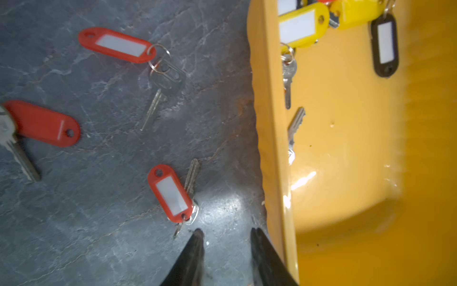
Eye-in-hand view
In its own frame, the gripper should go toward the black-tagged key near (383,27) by 13.2 centimeters right and 11.0 centimeters up.
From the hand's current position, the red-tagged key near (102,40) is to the left.
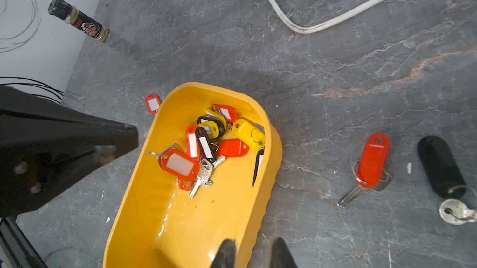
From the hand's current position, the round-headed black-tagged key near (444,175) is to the right.
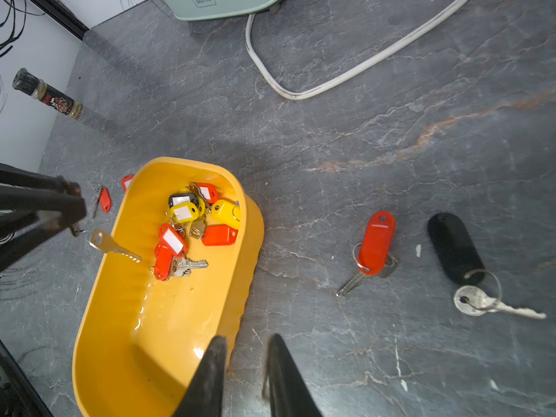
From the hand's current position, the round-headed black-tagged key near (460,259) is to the right.
